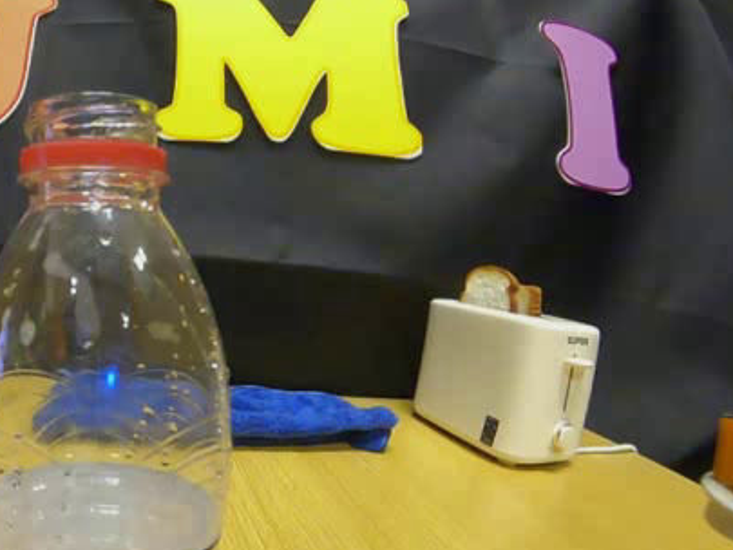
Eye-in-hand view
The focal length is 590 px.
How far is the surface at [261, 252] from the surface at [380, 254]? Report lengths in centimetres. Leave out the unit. 14.3
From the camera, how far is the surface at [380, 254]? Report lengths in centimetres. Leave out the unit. 69.3
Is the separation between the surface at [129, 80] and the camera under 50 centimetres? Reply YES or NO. NO
